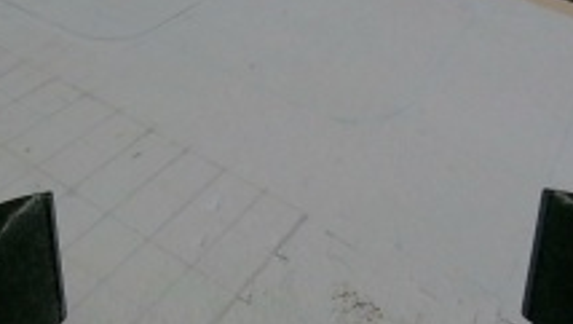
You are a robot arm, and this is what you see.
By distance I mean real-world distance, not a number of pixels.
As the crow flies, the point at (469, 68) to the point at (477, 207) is 0.108 m.
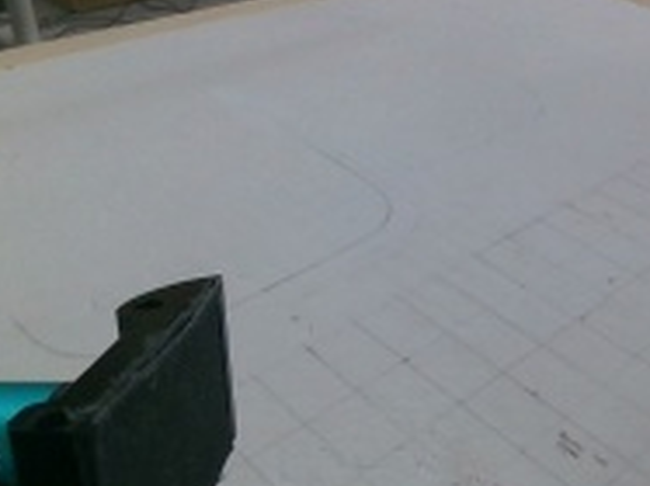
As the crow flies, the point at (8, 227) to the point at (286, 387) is 0.134 m.
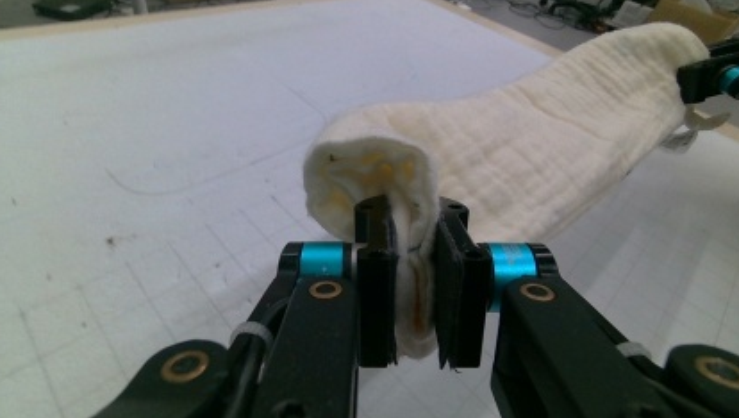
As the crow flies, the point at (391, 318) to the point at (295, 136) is 0.210 m.
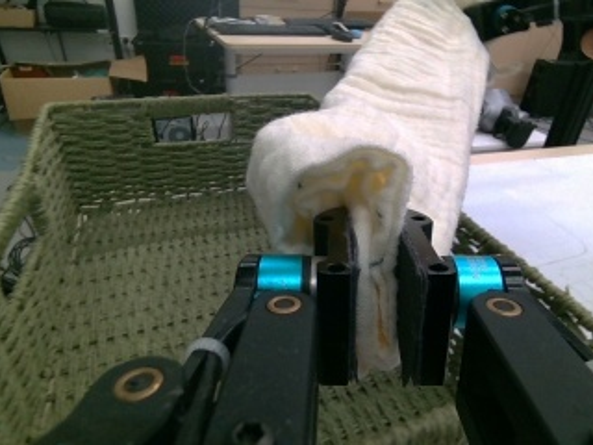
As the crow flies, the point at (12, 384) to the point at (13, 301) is 0.043 m.
